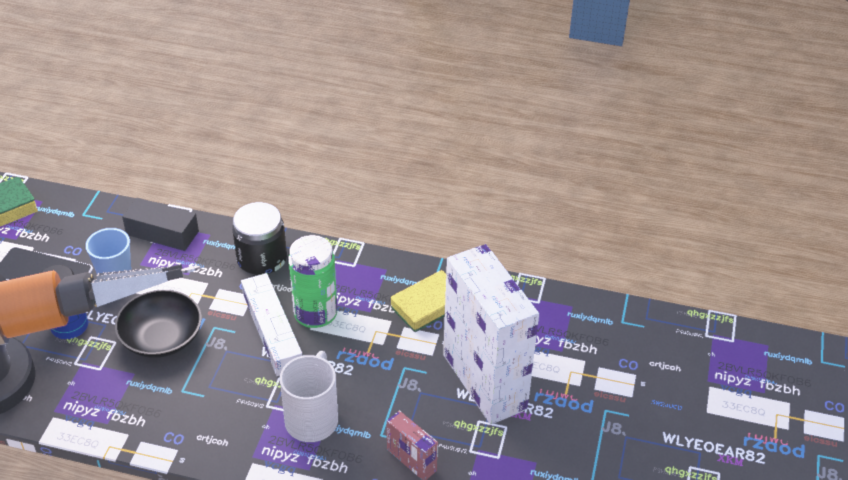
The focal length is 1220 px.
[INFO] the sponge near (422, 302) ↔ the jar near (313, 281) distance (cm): 19
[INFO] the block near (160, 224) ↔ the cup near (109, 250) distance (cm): 10
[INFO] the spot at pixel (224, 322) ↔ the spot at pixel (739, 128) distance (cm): 205
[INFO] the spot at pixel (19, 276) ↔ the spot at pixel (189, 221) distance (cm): 29
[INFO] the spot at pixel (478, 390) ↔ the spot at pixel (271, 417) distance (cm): 32
